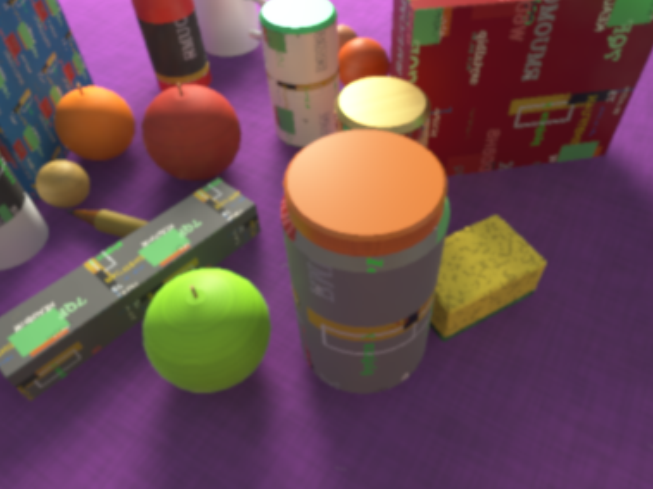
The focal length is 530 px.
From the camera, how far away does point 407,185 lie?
0.842ft

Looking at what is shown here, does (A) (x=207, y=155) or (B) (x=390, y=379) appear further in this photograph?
(A) (x=207, y=155)

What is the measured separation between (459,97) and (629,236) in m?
0.18

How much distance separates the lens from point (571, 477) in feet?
1.00

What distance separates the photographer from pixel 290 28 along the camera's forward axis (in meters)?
0.43

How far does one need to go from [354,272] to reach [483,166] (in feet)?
0.93

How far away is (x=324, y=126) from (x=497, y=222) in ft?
0.64

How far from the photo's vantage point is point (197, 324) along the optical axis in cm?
31.0

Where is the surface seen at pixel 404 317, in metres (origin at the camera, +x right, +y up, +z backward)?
(0.043, -0.040, -0.285)

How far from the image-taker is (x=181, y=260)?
0.40 m

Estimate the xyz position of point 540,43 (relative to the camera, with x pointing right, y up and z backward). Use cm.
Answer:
(16.3, 15.3, -39.6)

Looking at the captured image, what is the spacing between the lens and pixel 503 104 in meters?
0.43

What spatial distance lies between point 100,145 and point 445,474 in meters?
0.39

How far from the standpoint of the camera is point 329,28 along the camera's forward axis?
441 mm

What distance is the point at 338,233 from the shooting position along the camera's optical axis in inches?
9.39
